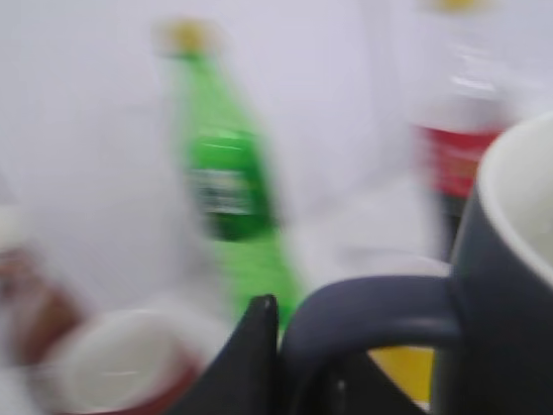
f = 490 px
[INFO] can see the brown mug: YES
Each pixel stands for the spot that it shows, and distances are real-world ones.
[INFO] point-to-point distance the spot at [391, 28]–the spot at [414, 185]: 18 cm
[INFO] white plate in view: NO
